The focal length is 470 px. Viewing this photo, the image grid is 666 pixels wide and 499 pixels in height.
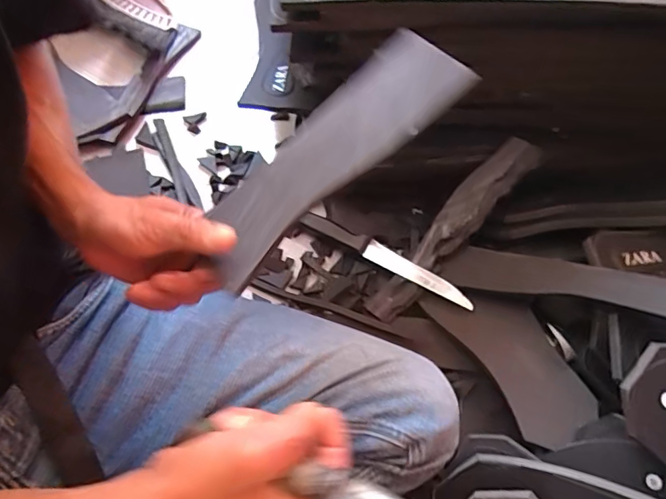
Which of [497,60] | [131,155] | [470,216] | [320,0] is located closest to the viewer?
[320,0]

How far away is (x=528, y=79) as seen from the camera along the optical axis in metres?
0.498

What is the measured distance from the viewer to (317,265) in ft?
1.927

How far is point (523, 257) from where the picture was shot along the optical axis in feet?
1.694

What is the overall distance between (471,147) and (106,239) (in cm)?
41.3

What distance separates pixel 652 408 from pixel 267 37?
59.3 centimetres

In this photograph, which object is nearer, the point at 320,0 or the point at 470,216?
the point at 320,0

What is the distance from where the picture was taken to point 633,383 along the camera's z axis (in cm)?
36.8

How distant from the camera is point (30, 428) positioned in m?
0.353

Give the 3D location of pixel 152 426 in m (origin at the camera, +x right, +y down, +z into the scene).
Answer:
(-0.147, 0.145, 0.387)

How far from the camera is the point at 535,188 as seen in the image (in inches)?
22.57

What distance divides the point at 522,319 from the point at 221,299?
316mm

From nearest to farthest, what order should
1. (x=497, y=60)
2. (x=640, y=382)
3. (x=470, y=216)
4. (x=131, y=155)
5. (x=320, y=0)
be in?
(x=640, y=382) < (x=320, y=0) < (x=497, y=60) < (x=470, y=216) < (x=131, y=155)

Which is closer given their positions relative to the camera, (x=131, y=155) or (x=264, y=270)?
(x=264, y=270)

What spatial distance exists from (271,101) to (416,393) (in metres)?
0.374

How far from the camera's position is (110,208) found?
31.7 cm

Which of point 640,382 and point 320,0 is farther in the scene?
point 320,0

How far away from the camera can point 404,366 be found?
0.412m

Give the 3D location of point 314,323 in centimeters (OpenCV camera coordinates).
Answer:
(-1.8, 7.0, 44.8)

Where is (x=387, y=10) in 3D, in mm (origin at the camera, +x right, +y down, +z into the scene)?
(48, -213, 421)

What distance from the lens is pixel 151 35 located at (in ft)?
2.475

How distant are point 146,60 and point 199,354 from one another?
535mm

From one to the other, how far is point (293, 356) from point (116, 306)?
0.167 metres
